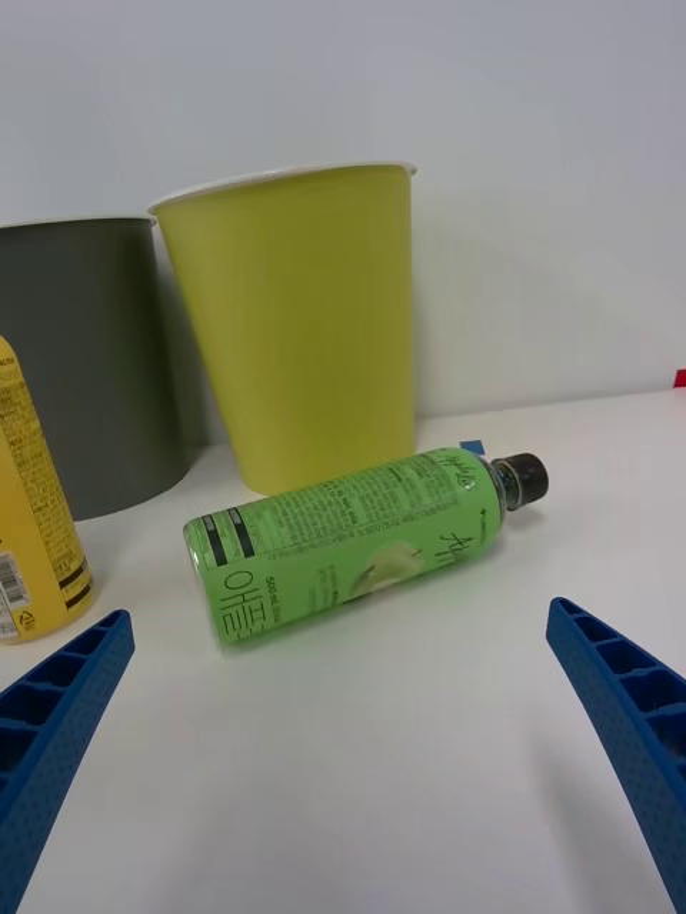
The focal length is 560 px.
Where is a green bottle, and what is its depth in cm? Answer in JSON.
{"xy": [359, 549], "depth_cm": 27.3}
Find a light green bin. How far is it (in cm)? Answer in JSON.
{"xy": [306, 330], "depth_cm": 39.1}
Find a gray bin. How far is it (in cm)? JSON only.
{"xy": [85, 364], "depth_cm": 42.6}
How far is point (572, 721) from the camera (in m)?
0.209
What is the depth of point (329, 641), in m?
0.274
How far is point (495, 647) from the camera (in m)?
0.253
